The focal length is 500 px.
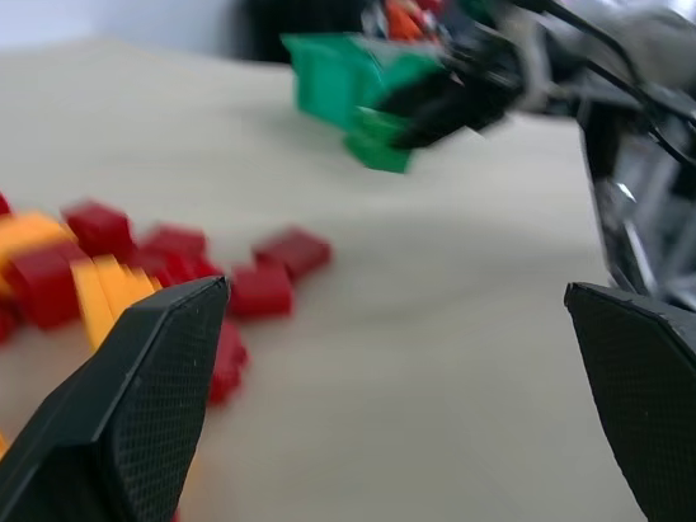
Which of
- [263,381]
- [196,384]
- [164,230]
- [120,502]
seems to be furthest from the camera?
[164,230]

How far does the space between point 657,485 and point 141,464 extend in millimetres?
72

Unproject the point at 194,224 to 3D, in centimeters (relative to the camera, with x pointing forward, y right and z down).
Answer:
(32.9, -9.9, -2.4)

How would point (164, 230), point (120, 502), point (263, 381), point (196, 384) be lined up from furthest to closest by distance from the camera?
point (164, 230), point (263, 381), point (196, 384), point (120, 502)

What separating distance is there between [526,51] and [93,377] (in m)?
0.31

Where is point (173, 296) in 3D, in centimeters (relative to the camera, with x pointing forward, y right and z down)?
(8.3, -2.9, 0.6)

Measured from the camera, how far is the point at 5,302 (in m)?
0.23

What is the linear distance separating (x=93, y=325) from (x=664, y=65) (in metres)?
0.36

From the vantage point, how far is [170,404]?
72 millimetres

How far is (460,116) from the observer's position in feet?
1.05

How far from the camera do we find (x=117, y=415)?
0.193 feet

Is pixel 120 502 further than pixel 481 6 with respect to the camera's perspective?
No

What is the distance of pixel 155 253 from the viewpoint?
0.877 ft

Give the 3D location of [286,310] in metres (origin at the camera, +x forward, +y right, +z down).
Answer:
(0.249, -0.030, 0.025)

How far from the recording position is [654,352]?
2.83 inches

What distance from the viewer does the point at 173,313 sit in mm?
76

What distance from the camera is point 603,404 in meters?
0.09

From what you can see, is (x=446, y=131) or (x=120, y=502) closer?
(x=120, y=502)

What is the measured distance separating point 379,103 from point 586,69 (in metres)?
0.14

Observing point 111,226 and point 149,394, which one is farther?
point 111,226

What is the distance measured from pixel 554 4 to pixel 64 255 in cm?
30.6

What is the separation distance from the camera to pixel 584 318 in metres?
0.09
